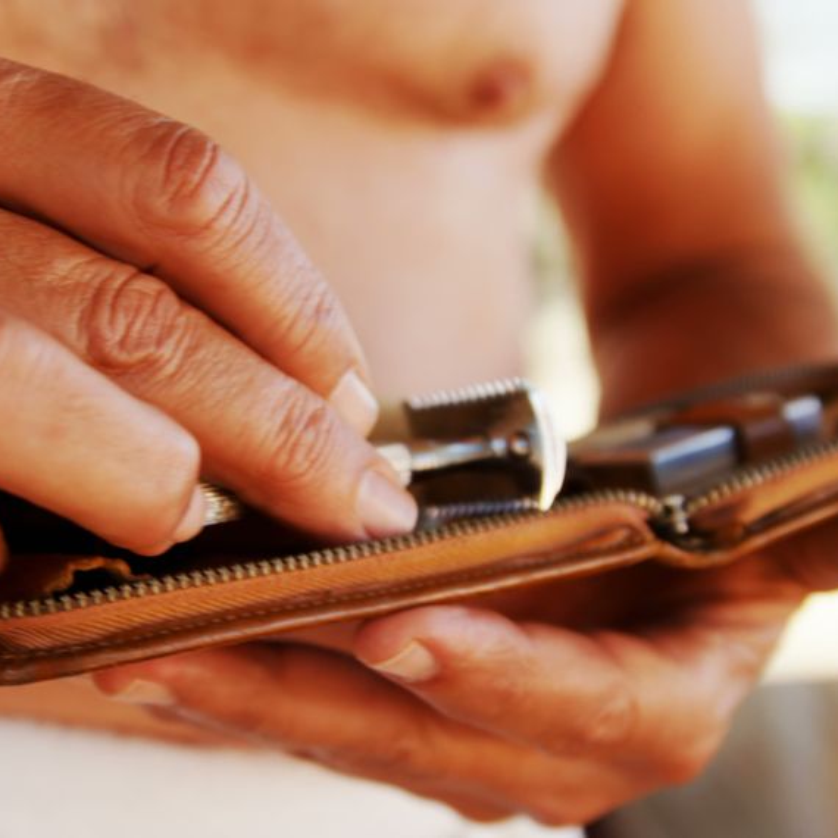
Question: Estimate the distance between the camera and the chrome razor. I need it in cm.
Answer: Estimated at 27 centimeters.

